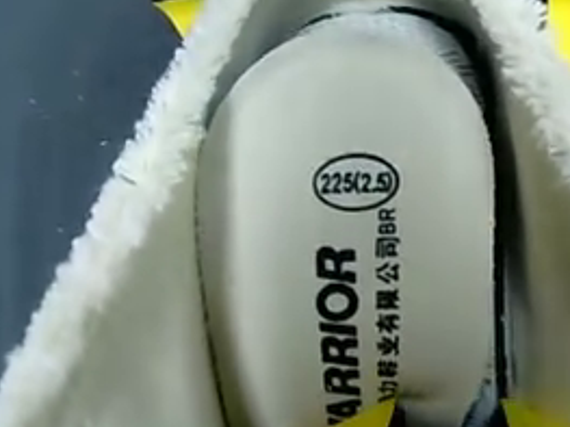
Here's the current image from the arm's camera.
- the spot at (467, 154) distance from lens: 3.1 inches.
- the spot at (258, 421) range from camera: 3.4 inches.
- the spot at (230, 389) distance from lens: 3.4 inches.
